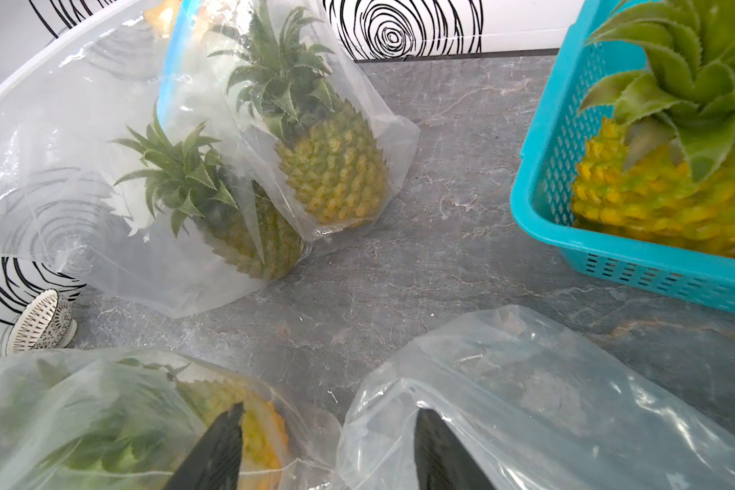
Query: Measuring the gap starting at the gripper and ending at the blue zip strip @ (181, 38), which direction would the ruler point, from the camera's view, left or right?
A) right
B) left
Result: B) left
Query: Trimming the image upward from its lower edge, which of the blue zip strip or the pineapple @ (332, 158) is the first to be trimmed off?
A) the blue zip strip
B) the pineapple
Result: B) the pineapple
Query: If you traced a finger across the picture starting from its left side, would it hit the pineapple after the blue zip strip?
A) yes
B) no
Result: A) yes
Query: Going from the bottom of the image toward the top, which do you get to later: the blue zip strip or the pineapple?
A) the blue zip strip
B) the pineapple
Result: A) the blue zip strip
